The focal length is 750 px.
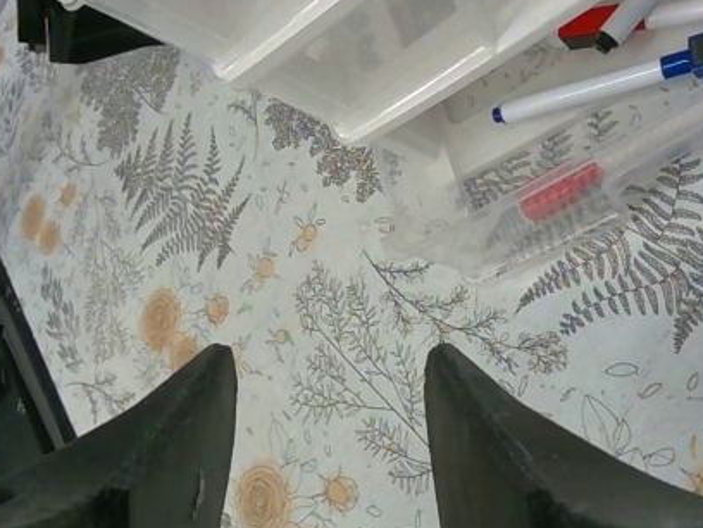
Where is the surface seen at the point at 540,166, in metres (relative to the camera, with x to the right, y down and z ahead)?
(0.082, -0.042, 0.327)

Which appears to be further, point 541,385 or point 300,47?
point 541,385

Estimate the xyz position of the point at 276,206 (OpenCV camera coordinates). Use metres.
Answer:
(-0.044, -0.033, 0.431)

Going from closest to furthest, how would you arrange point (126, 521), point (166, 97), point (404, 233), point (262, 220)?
1. point (126, 521)
2. point (404, 233)
3. point (262, 220)
4. point (166, 97)

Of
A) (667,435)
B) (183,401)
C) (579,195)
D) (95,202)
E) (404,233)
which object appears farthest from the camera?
(95,202)

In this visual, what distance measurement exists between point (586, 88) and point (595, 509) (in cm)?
26.5

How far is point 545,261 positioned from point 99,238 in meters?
0.353

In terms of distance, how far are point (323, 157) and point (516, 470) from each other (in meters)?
0.343

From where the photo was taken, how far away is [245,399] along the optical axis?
1.362 ft

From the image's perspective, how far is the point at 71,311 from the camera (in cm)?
55.3

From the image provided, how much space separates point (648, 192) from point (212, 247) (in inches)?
10.33

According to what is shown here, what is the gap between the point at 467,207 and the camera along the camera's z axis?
34.7cm

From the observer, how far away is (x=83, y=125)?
595 mm

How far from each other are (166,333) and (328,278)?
138 millimetres

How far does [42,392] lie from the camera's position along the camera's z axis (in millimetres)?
557

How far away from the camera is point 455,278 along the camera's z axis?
13.51 inches

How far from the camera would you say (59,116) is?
627 millimetres

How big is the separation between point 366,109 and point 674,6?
4.82 inches

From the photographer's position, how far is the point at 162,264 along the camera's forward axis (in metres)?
0.489

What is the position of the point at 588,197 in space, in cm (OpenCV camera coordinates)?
(9.4, -2.6, 29.7)

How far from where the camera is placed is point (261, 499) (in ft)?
1.293

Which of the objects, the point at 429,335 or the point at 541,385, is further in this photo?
the point at 429,335

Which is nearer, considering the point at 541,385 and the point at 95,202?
the point at 541,385
